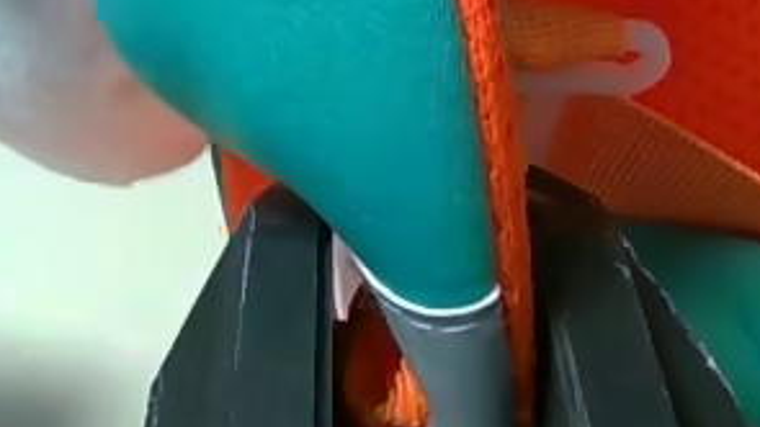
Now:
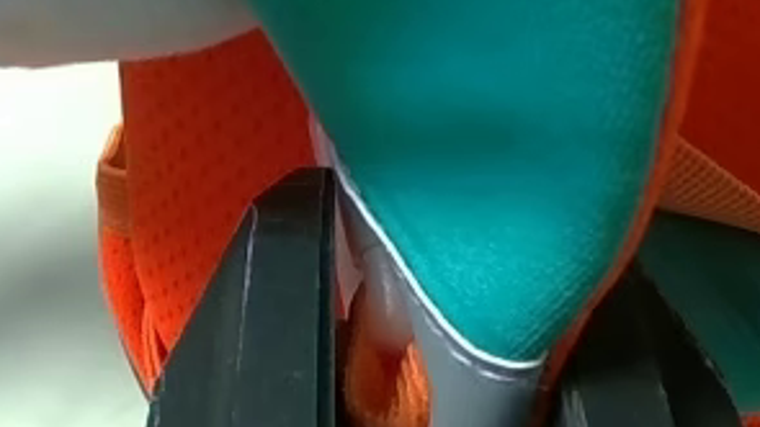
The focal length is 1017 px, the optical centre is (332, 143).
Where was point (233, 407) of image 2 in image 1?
on the gripper
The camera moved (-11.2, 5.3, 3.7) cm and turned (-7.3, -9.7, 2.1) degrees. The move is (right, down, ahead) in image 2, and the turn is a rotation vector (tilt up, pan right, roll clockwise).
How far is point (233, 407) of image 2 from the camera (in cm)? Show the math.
Match in image 1: it moves with the camera, so can't triangulate
Estimated depth ≈ 8.2 cm
